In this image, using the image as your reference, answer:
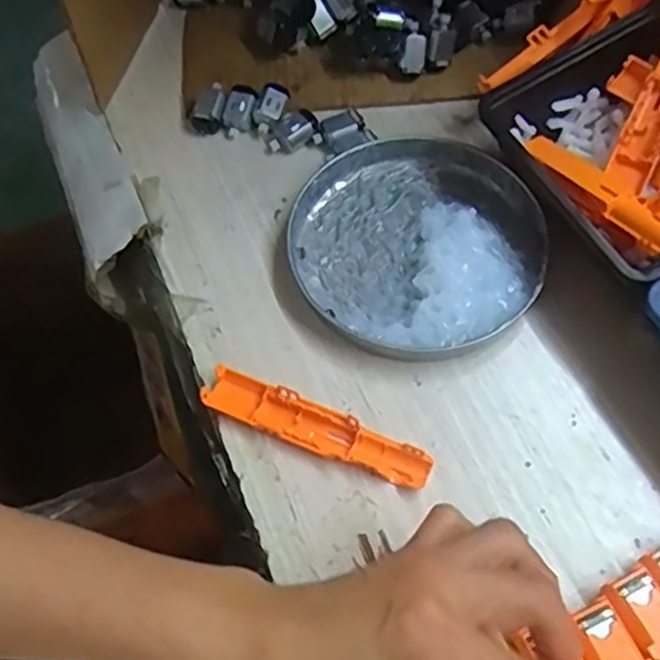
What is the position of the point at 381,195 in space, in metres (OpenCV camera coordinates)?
(0.032, -0.083, 0.436)

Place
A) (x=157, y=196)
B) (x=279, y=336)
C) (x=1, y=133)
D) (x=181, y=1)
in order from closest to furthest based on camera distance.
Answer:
(x=279, y=336), (x=157, y=196), (x=181, y=1), (x=1, y=133)

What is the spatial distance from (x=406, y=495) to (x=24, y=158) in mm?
1586

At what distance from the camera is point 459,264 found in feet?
1.268

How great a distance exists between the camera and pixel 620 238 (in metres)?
0.379

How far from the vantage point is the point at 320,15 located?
481mm

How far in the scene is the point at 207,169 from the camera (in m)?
0.451

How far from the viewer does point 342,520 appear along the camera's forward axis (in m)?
0.347

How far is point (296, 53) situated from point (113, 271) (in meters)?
0.196

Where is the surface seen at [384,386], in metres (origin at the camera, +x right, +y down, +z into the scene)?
(0.030, 0.031, 0.382)

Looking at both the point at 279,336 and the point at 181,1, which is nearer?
the point at 279,336

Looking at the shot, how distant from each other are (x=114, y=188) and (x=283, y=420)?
19.3 centimetres

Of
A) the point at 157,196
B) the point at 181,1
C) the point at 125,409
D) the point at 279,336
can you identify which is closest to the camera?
the point at 279,336

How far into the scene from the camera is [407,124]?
46.6cm

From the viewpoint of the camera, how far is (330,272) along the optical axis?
411 mm

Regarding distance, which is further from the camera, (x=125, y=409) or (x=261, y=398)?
(x=125, y=409)

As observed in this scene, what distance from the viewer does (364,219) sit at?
1.403ft

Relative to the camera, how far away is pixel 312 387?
1.256 ft

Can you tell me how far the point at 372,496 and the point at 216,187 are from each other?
218 mm

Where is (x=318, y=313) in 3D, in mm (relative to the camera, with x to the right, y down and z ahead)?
(-6, -10, 398)

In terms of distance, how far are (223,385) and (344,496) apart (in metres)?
0.088

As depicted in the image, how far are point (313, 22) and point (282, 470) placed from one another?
30.7 cm
